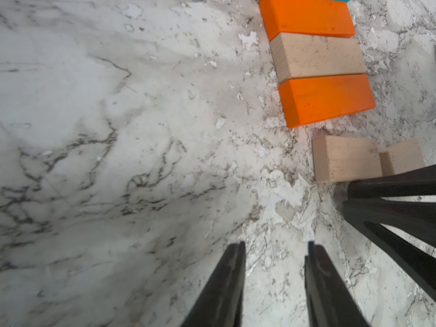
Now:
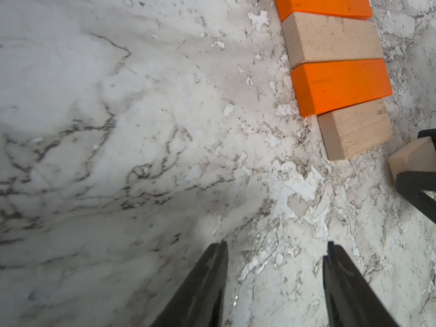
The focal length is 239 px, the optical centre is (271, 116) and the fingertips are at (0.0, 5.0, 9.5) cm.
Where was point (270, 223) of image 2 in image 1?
[259, 228]
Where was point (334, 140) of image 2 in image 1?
[320, 151]
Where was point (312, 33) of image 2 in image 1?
[298, 52]
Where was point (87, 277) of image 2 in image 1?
[89, 277]
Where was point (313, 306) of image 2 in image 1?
[300, 306]
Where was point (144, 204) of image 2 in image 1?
[142, 210]
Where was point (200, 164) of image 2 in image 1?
[193, 173]
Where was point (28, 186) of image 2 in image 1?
[38, 194]
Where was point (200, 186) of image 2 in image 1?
[193, 193]
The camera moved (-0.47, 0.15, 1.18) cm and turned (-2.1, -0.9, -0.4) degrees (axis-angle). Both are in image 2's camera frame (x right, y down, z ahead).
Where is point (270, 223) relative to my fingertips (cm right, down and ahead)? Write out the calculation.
In image 1: (259, 228)
Lens distortion: small
Without the rotation = (259, 228) rotated by (2.1, 0.9, 0.4) degrees = (262, 217)
Shift in x = 262 − 270 = -8 px, too small to triangulate
Estimated depth ≈ 12.4 cm
Right of the camera ≈ -0.1 cm
Down from the camera ≈ 5.2 cm
Offset = (right, down, depth) − fingertips = (-0.1, 5.2, 12.4) − (0.0, 5.0, 9.5) = (-0.1, 0.2, 2.9) cm
If I closed now, would that point be between the fingertips? no
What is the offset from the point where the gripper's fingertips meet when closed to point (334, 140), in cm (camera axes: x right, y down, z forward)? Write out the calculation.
In image 1: (320, 151)
Lens distortion: small
Without the rotation = (320, 151) rotated by (2.1, 0.9, 0.4) degrees = (323, 143)
Shift in x = 323 − 334 = -11 px
Pixels from centre = 323 − 271 = 52 px
Depth = (focal length × move right − pixels from centre × move ahead) / shift = (239 × (-0.47) − 52 × 1.18) / (-11) = (-112.33 − 61.36) / (-11) = -173.69 / (-11) = 15.8 cm
Right of the camera = (x − centre x) × depth / focal length = (334 − 271) × 15.8 / 239 = 4.2 cm
Down from the camera = (y − centre y) × depth / focal length = (140 − 116) × 15.8 / 239 = 1.6 cm
Offset = (right, down, depth) − fingertips = (4.2, 1.6, 15.8) − (0.0, 5.0, 9.5) = (4.2, -3.4, 6.3) cm
If I closed now, would that point be between the fingertips? no
